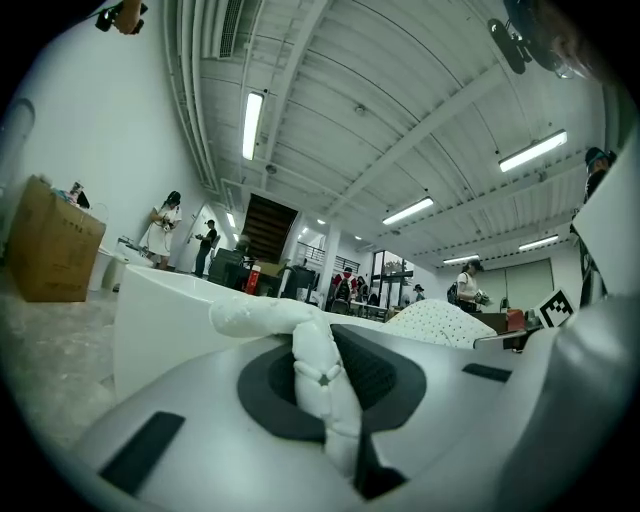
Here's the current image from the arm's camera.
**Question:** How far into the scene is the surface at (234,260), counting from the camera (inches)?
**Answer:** That's 108in.

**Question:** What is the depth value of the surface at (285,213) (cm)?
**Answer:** I'd estimate 399cm.

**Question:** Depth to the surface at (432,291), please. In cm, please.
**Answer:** That's 502cm.

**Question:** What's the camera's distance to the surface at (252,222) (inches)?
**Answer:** It's 155in away.

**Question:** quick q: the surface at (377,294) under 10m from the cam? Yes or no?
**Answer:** Yes

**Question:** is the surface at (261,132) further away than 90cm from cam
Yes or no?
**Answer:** Yes

